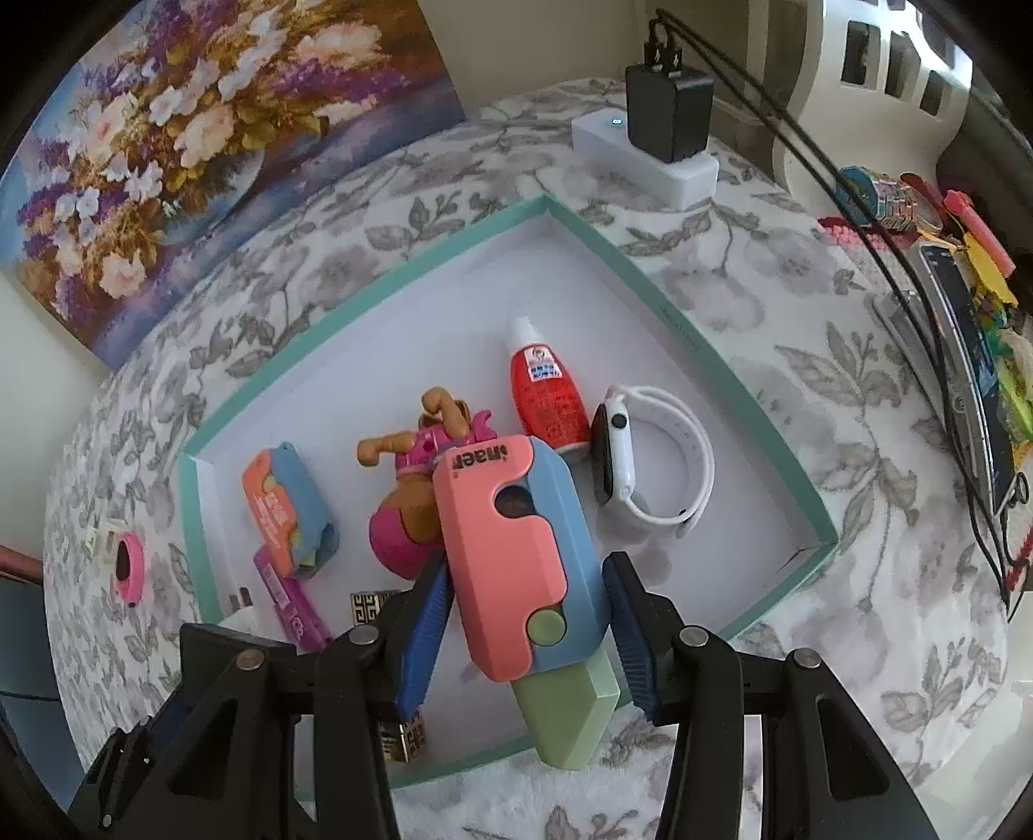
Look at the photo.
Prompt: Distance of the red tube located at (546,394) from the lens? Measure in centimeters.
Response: approximately 16.4cm

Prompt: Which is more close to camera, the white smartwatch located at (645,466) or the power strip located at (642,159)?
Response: the white smartwatch

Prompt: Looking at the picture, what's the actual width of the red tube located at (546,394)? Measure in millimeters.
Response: approximately 27mm

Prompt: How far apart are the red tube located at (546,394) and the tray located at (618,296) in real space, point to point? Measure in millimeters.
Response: approximately 78mm

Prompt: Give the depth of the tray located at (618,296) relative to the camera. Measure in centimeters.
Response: approximately 19.6cm

